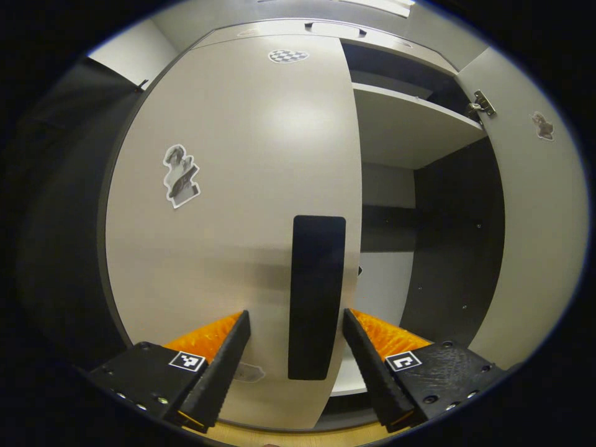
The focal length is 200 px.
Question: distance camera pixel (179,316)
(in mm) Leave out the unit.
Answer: 131

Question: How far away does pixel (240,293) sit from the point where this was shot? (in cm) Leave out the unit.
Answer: 13.4

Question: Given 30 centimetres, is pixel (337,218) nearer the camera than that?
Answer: yes

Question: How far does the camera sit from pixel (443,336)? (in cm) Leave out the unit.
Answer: 24.9

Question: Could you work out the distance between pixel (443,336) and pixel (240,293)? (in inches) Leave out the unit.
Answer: 15.7

